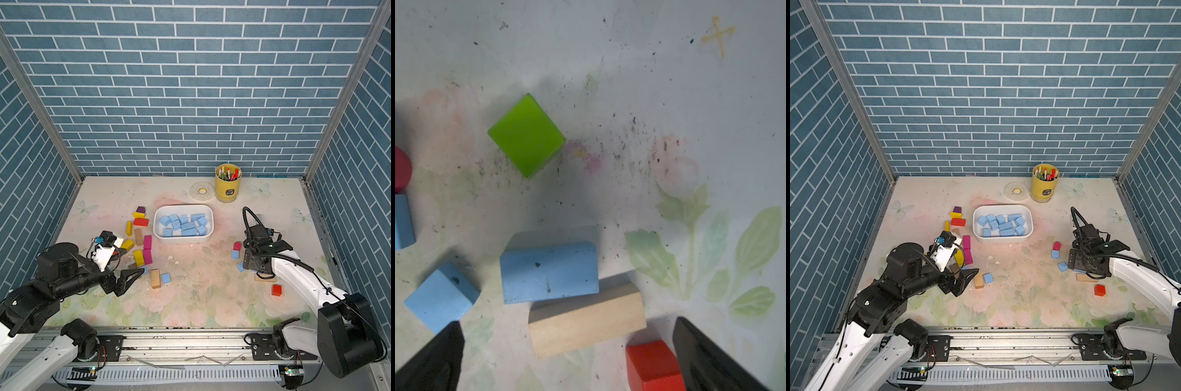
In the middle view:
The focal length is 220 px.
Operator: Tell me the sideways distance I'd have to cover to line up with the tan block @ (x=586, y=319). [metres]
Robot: 0.014 m to the right, more or less.
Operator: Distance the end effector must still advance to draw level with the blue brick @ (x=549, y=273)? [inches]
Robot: 1.7 in more.
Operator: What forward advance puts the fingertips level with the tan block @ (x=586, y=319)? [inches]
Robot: 1.4 in along the approach axis.
